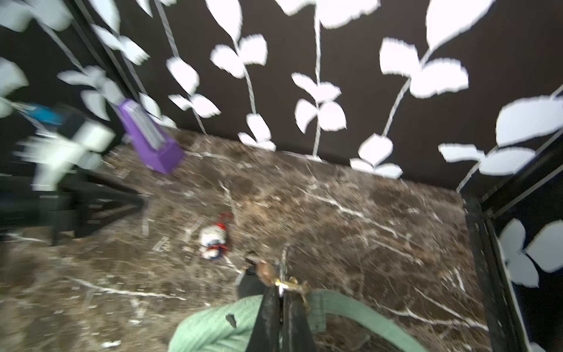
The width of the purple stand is 9 cm.
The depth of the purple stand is 59 cm.
